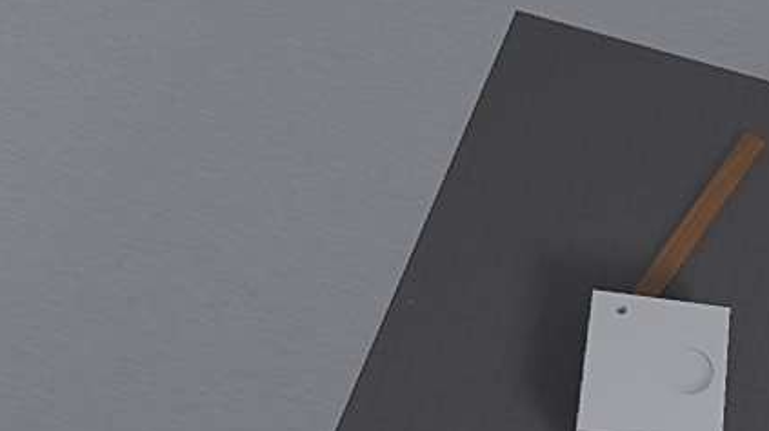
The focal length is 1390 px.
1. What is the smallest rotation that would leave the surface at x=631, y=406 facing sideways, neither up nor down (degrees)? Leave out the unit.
90
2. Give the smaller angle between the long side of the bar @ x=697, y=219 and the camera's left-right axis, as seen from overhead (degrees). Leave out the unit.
53
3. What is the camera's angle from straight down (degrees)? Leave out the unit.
29
